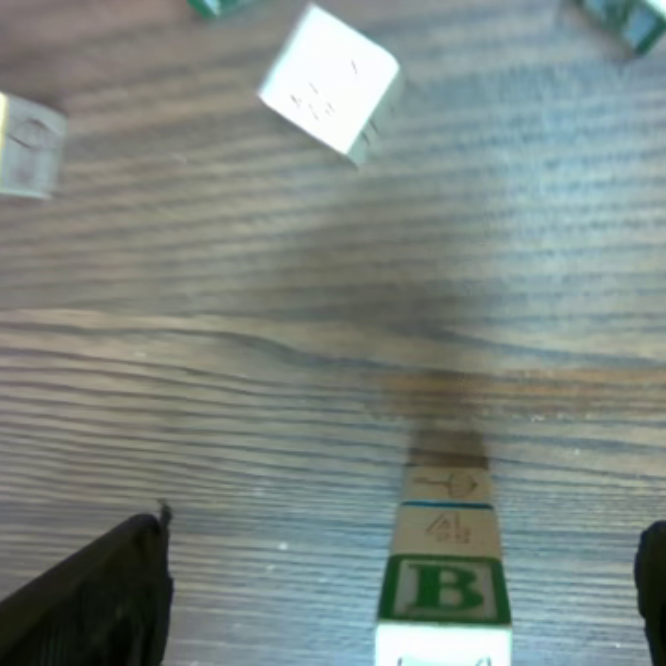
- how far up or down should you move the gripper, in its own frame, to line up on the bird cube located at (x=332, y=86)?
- up by 2.5 inches
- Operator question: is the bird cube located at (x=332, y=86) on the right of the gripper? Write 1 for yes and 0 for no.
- 0
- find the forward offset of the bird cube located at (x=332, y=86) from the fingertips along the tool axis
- 4.5 inches
